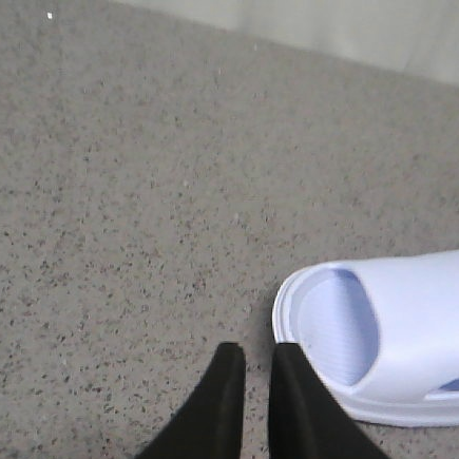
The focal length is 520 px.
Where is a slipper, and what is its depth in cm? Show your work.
Location: (425, 340)
Endpoints: (430, 255), (445, 425)
Span in the image = sqrt((445 - 430)^2 + (425 - 255)^2) = 171 px
True span: about 9.1 cm
Distance from the camera = focal length * true span / span in the image = 520 * 9.1 / 171 = 27.7 cm
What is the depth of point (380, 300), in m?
0.271
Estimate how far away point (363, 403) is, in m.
0.253
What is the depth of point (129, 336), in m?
0.270
